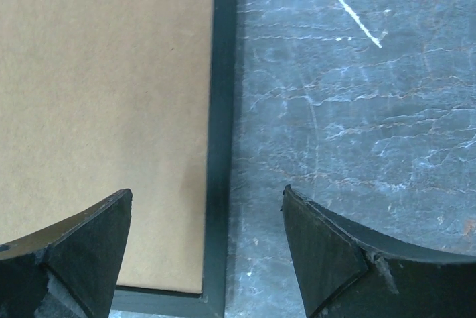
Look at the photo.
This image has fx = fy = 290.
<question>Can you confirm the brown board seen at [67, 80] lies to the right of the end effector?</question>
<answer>nope</answer>
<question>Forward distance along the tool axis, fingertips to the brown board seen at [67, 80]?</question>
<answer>0.102 m</answer>
